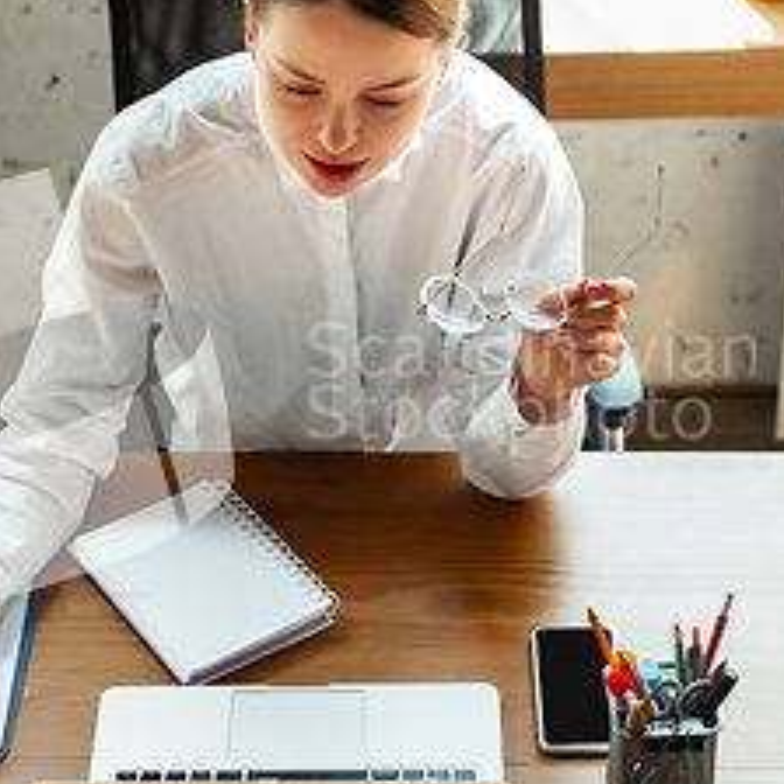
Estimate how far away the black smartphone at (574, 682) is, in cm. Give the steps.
Edges: (566, 626), (574, 756)
Real size across the view: about 9.8 cm
Size in pixels = sqrt((574 - 566)^2 + (756 - 626)^2) = 130 px
Focal length: about 1560 px
Depth = focal length * real size / size in pixels = 1560 * 9.8 / 130 = 117.6 cm
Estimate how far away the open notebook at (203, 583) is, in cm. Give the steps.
Edges: (70, 544), (338, 609)
Real size across the view: about 22.6 cm
Size in pixels = sqrt((338 - 70)^2 + (609 - 544)^2) = 276 px
Depth = focal length * real size / size in pixels = 1560 * 22.6 / 276 = 127.7 cm
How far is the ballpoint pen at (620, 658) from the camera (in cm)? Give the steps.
Edges: (588, 620), (647, 691)
Real size across the view: about 6.3 cm
Size in pixels = sqrt((647 - 588)^2 + (691 - 620)^2) = 92 px
Depth = focal length * real size / size in pixels = 1560 * 6.3 / 92 = 106.8 cm
